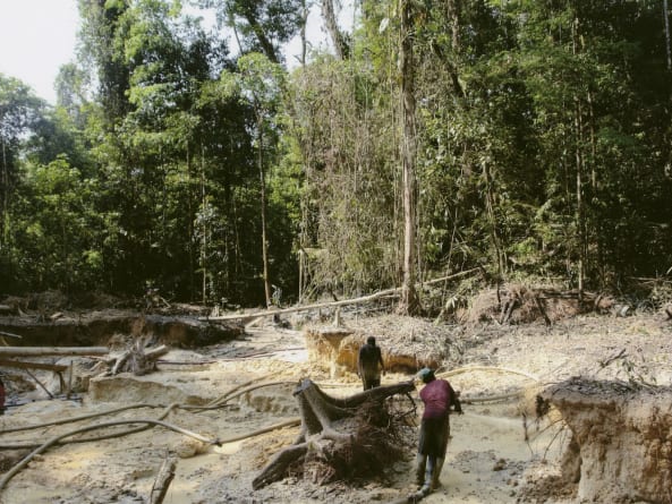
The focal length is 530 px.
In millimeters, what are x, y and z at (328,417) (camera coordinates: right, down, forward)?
(-87, 1841, 5900)

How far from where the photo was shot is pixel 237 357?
11424 mm

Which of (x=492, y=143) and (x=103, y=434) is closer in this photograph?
(x=103, y=434)

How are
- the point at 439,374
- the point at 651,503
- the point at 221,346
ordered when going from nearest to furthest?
1. the point at 651,503
2. the point at 439,374
3. the point at 221,346

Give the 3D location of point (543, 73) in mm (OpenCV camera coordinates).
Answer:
(4474, -3861, 11385)

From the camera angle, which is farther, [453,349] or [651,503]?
[453,349]

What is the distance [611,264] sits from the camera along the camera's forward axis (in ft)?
39.4

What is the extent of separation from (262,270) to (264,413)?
40.6 feet

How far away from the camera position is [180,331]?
13117mm

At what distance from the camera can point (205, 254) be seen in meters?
19.2

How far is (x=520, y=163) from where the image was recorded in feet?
43.4

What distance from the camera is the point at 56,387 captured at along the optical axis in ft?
33.7

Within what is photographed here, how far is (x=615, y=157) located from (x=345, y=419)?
368 inches

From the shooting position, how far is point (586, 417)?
4.28 metres

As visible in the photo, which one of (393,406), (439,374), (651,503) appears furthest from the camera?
(439,374)

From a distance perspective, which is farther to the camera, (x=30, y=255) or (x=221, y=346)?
(x=30, y=255)

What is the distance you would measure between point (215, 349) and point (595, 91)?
1041 cm

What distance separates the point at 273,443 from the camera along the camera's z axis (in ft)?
21.7

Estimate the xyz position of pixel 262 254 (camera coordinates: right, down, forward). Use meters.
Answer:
(-2.85, 0.09, 20.57)

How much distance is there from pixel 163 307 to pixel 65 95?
12.3 metres

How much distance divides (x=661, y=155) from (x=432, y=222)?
5.37 metres

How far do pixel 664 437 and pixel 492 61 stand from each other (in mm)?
10491

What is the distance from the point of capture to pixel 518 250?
12823 millimetres
